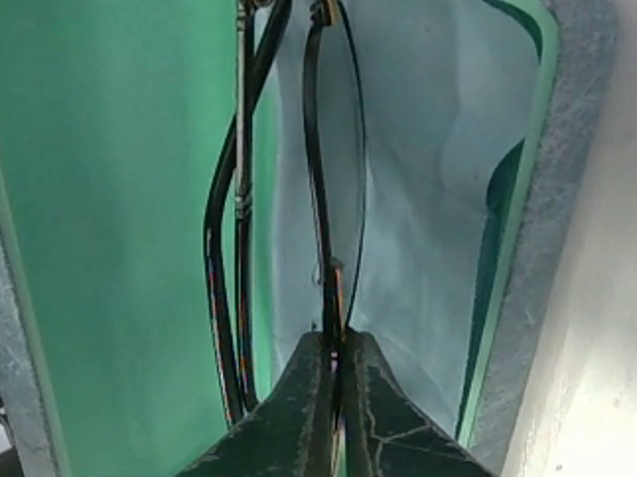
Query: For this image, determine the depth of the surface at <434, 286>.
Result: It's roughly 6.0 inches from the lens.
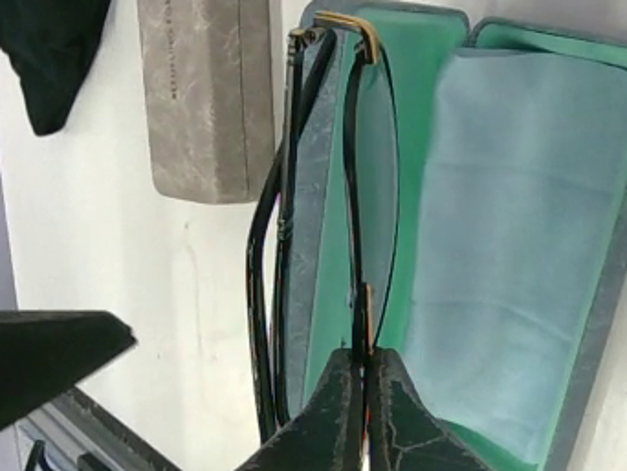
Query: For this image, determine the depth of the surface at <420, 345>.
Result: It's roughly 10.1 inches from the lens.
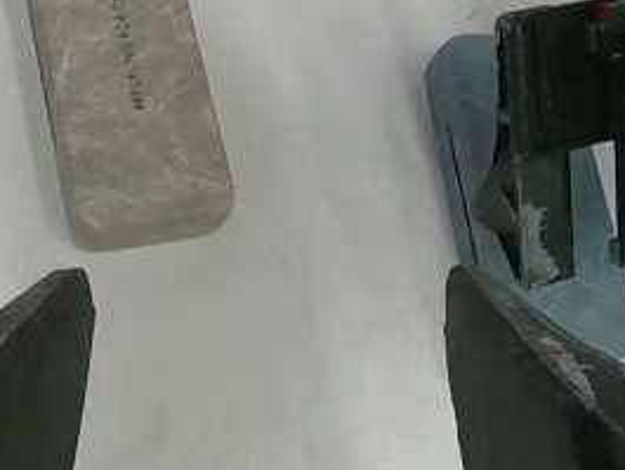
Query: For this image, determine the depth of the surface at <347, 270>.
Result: It's roughly 16.5 inches from the lens.
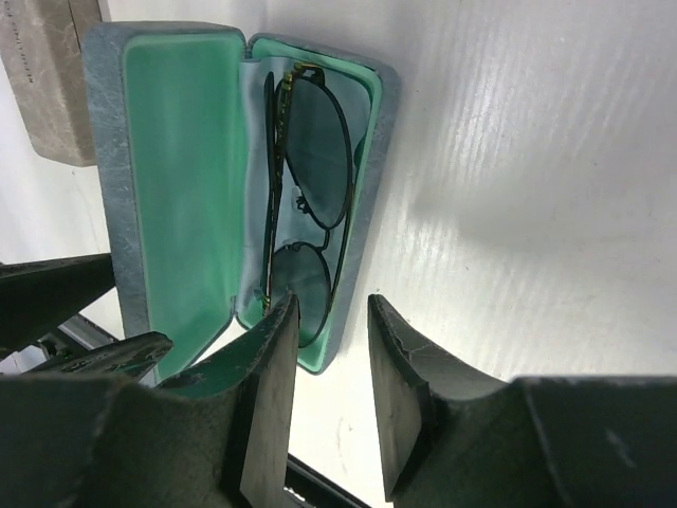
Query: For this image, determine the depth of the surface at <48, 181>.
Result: It's roughly 14.4 inches from the lens.
